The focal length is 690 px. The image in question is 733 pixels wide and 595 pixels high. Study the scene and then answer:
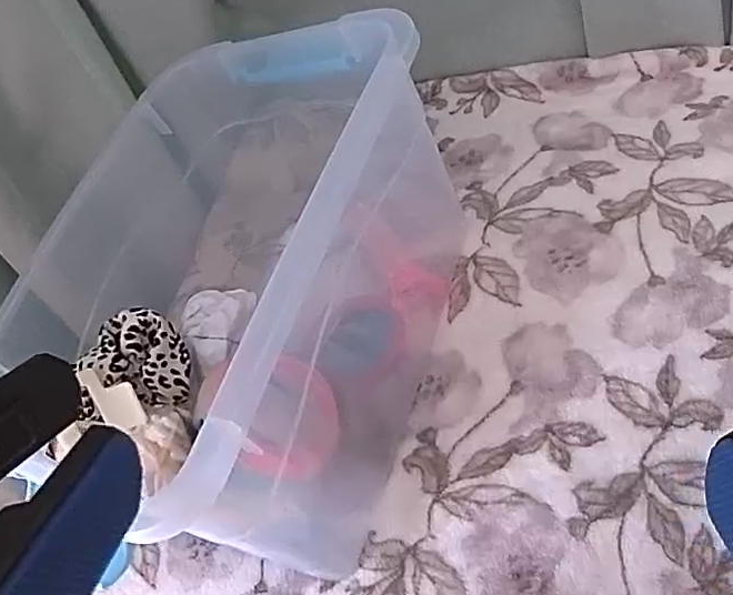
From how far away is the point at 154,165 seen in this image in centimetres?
44.9

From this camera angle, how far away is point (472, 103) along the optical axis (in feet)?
1.78

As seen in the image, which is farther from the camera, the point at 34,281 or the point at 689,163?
the point at 689,163

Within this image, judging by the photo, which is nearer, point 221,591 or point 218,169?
point 221,591

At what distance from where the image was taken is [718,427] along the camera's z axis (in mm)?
308

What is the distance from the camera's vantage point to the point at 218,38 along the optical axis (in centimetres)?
54.3

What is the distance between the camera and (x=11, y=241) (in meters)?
0.46

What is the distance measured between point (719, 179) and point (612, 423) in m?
0.18

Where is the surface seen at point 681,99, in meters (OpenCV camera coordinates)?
(0.229, -0.142, 0.444)

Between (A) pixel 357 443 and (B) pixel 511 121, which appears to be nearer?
(A) pixel 357 443

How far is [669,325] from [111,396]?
0.983 feet

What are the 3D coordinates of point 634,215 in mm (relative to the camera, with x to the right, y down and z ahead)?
(169, -50, 406)

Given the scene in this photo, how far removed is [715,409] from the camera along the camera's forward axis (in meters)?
0.32

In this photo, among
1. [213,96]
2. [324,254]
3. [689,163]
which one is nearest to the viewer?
[324,254]

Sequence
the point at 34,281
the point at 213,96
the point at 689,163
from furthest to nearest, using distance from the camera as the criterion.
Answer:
the point at 213,96
the point at 689,163
the point at 34,281

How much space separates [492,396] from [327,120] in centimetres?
20.9

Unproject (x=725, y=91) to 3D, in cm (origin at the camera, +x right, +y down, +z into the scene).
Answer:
(26.0, -14.6, 43.0)

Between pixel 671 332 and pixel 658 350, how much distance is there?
0.01m

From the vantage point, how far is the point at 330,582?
0.35 metres

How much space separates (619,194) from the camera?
1.384 ft

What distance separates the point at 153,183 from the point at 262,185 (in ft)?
0.51

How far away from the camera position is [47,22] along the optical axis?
1.449ft

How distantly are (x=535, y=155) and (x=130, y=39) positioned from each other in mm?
339
